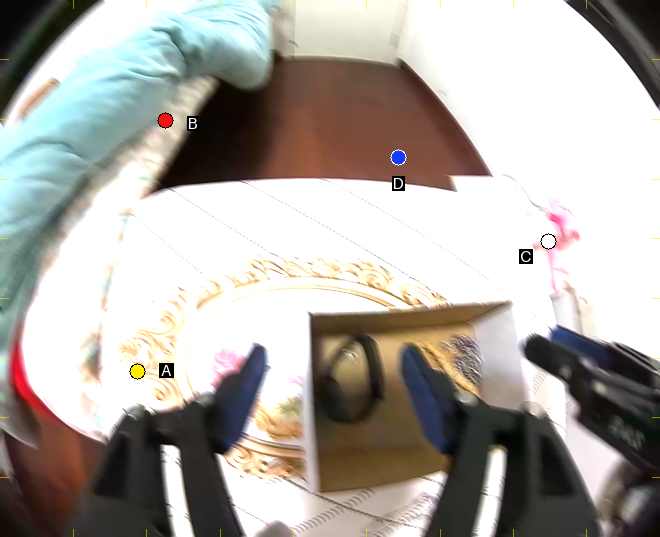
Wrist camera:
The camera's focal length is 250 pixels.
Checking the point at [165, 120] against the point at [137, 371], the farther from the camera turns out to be the point at [165, 120].
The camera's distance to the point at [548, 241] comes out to 555 millimetres.
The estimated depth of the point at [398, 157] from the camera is 965 millimetres.
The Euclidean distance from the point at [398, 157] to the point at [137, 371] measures 1101 millimetres.
